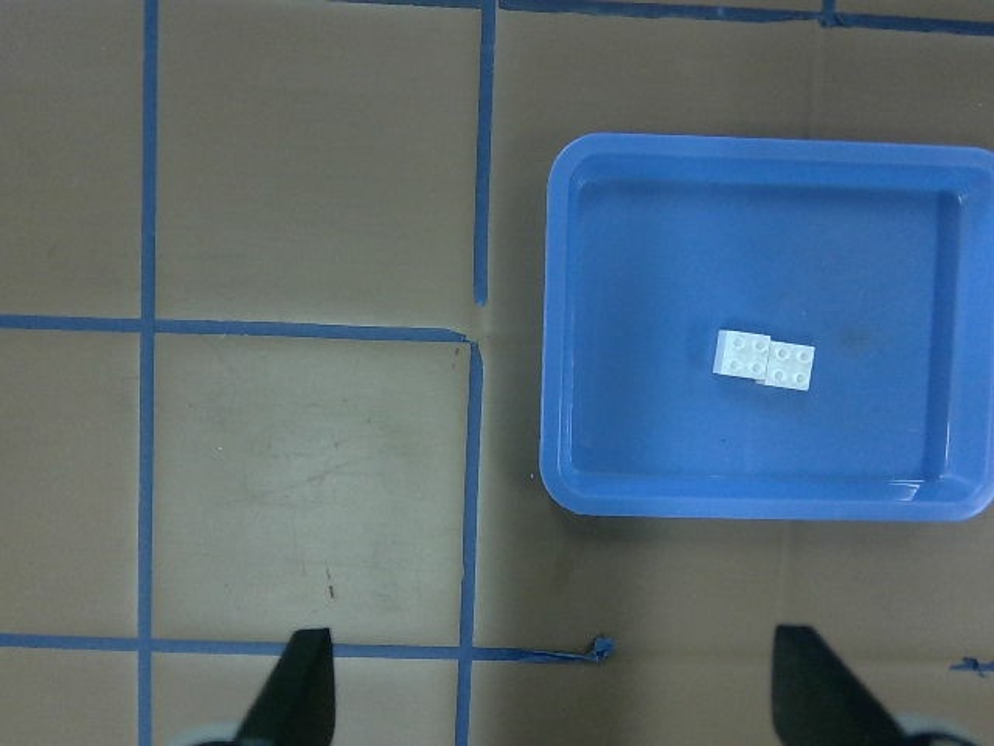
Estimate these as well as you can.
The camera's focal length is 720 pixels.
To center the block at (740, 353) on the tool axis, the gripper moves 0.157 m to the right and 0.033 m up.
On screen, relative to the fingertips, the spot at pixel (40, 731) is lower.
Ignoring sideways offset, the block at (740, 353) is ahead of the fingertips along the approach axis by 0.365 m.
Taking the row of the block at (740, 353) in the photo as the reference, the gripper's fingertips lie below it.
